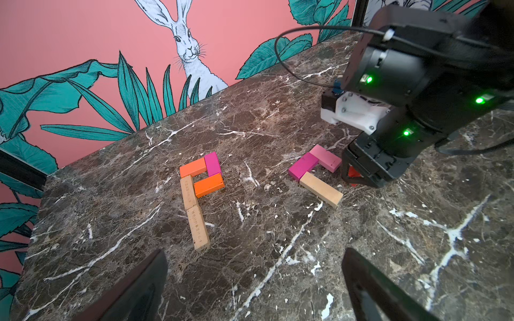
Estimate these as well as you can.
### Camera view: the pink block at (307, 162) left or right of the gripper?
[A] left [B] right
B

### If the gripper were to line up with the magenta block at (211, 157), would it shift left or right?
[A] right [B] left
B

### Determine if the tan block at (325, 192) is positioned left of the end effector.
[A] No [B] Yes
A

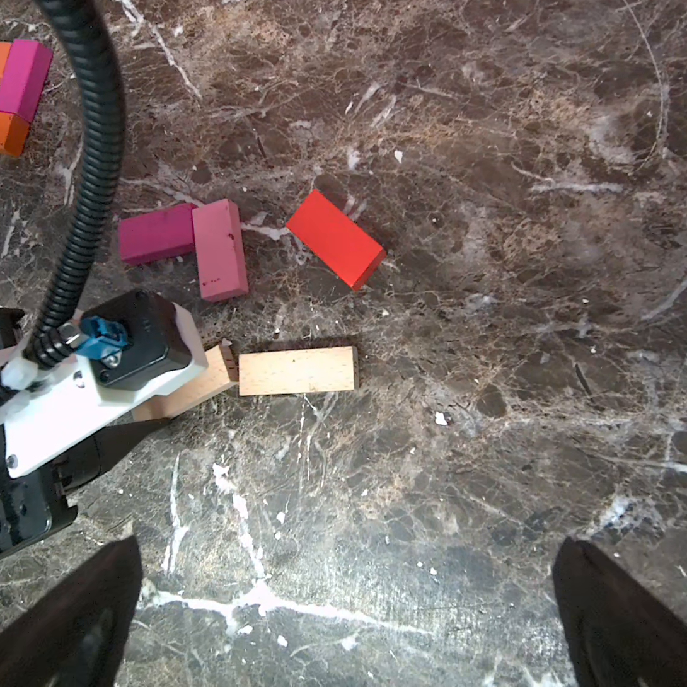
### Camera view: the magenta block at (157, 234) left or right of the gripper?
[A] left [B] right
A

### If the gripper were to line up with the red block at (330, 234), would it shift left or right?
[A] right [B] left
B

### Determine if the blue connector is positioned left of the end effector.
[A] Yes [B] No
A

